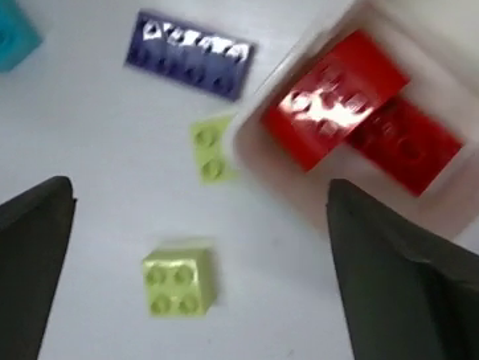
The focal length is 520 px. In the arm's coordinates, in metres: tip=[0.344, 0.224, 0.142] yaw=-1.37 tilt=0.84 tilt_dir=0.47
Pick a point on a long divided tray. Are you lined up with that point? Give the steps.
Long divided tray: pixel (470, 9)
Where the gripper would land, going straight down: (252, 157)
Offset right in the picture ~ 0.090 m
Offset up in the picture ~ 0.064 m
Picture right, in the arm's axes = (cos(yaw), sin(yaw)) = (cos(-1.37), sin(-1.37)) = (0.199, -0.980)
Picture up, in the arm's axes = (-sin(yaw), cos(yaw)) = (0.980, 0.199)
Move = offset right * picture right + offset up * picture up = 0.090 * (0.199, -0.980) + 0.064 * (0.980, 0.199) = (0.081, -0.075) m
New position = tip + move = (0.344, 0.224) + (0.081, -0.075) = (0.425, 0.149) m
Distance to move = sqrt(0.081**2 + (-0.075)**2) = 0.110 m
Lined up (within 0.02 m)? 0.110 >= 0.02, so no
